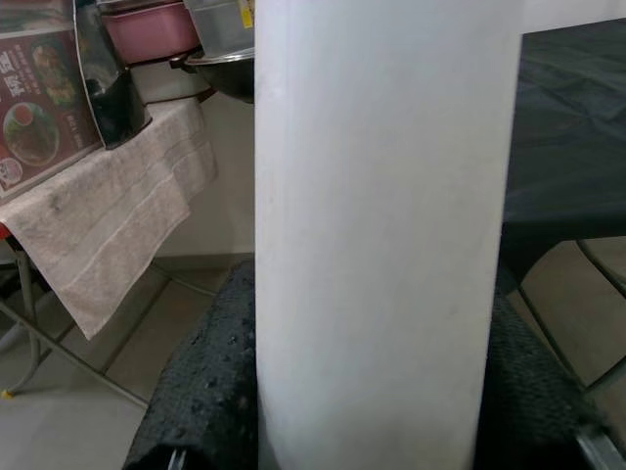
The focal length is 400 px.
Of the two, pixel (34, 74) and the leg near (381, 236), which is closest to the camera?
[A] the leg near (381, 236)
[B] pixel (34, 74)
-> A
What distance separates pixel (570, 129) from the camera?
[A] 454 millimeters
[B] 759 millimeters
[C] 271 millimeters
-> A
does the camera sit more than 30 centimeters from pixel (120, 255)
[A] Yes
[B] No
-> A
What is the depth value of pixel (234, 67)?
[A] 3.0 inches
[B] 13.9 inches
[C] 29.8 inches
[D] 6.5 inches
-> C
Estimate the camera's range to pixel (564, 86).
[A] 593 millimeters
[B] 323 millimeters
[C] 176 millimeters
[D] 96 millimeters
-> A
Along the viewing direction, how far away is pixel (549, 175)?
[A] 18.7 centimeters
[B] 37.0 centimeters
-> B
